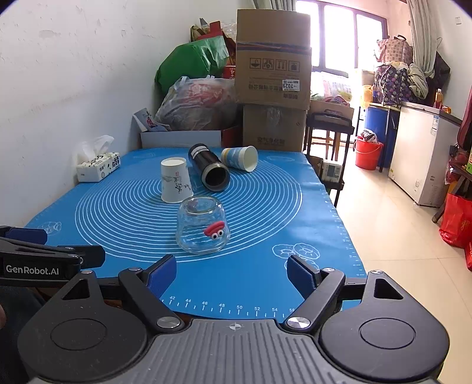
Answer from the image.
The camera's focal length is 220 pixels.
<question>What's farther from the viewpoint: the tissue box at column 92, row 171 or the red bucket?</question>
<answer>The red bucket</answer>
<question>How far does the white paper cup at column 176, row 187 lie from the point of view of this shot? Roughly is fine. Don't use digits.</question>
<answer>Four hundred twenty-one millimetres</answer>
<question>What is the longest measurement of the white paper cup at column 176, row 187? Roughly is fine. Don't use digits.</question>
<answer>Ninety-three millimetres</answer>
